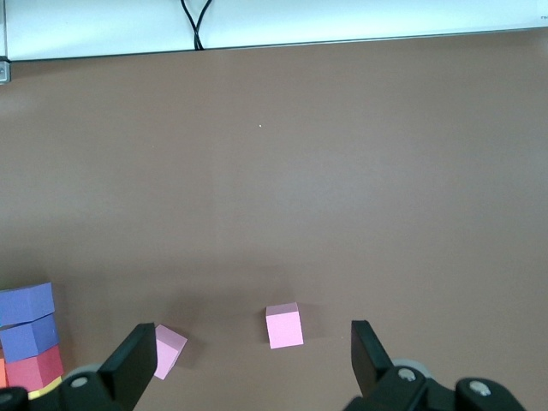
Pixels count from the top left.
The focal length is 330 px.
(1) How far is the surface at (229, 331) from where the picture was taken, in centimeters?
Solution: 65.7 cm.
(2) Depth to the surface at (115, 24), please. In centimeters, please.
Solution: 67.5 cm.
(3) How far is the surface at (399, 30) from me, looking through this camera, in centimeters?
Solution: 66.5 cm.
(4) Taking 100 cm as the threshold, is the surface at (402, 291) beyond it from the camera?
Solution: No.
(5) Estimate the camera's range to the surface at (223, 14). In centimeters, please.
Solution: 67.2 cm.
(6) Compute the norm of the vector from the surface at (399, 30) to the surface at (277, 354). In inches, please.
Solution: 27.3 in.
